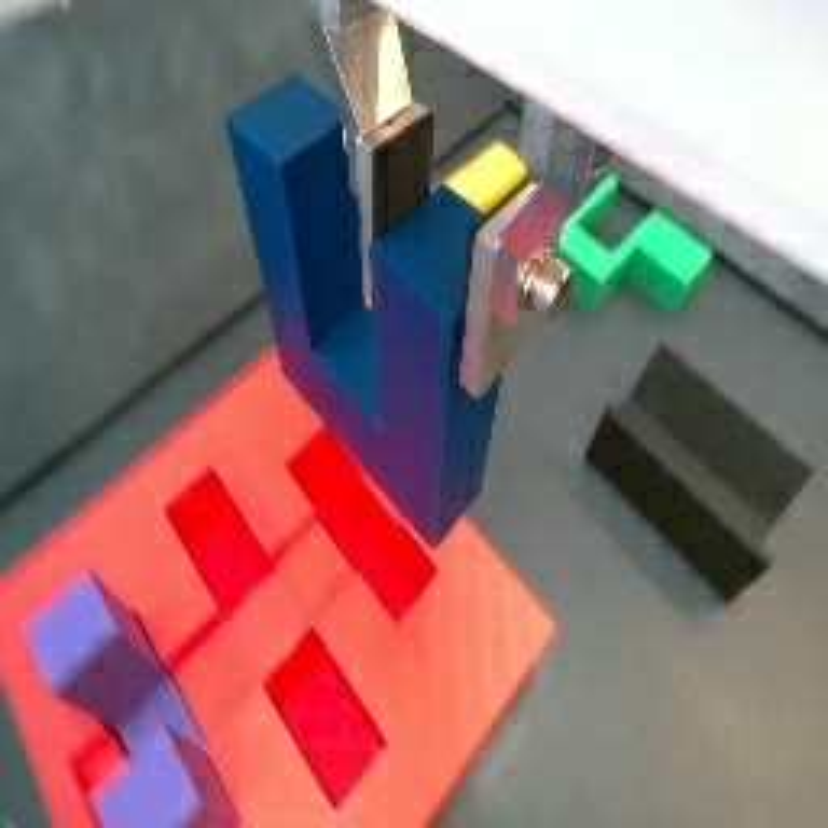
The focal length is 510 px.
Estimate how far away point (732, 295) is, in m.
0.467
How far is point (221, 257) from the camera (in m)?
0.433
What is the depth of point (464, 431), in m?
0.178
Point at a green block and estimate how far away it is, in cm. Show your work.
Position in the image: (661, 257)
Edge pixels: (592, 308), (662, 211)
Size in the image = sqrt((662 - 592)^2 + (308 - 211)^2) = 120 px
True size ≈ 10.3 cm
Depth = focal length * true size / size in the image = 510 * 10.3 / 120 = 43.8 cm
